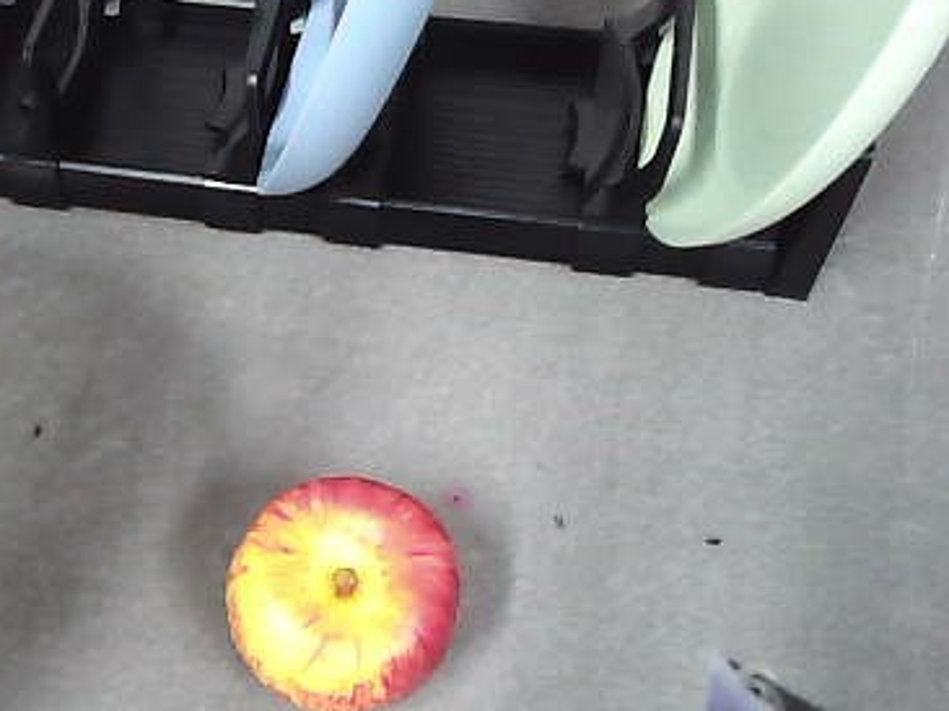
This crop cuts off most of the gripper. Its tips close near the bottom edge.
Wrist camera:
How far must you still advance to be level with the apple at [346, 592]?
about 188 mm
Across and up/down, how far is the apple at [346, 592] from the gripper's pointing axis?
right: 5 mm, then down: 88 mm
